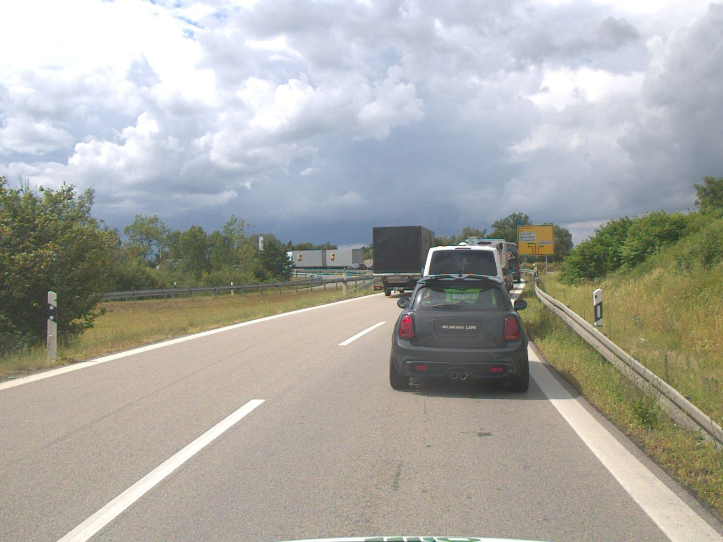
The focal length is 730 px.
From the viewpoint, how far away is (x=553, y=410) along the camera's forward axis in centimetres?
785

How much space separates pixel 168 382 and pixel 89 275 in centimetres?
1276

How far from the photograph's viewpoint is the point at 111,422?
23.9 ft

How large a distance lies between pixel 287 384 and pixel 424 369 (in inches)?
78.6

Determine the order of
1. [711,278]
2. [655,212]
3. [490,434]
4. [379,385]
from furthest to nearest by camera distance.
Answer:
[655,212] > [711,278] > [379,385] > [490,434]

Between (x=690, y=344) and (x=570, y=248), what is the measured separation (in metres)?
48.2

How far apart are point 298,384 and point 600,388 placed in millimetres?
3812

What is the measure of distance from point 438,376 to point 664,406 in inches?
100

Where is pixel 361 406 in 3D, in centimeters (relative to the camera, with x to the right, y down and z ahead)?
(0, 144, 812)

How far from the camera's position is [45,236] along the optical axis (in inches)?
799

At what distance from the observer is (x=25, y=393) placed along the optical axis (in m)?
9.15

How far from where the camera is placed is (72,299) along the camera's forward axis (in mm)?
21325

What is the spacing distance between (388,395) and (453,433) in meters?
2.12

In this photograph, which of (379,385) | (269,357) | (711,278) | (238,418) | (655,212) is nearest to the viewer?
(238,418)

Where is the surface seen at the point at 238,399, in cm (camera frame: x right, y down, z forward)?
(-142, 142, 846)

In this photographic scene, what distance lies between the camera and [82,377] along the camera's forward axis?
10.4m

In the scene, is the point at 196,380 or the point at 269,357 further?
the point at 269,357

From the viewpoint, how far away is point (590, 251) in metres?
58.0

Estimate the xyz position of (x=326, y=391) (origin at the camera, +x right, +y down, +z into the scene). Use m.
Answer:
(-0.44, 1.41, 9.00)

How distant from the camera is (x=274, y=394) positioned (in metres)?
8.84

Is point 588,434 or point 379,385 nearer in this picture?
point 588,434

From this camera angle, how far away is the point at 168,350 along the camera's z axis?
13.7 metres

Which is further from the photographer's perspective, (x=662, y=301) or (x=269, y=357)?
(x=662, y=301)
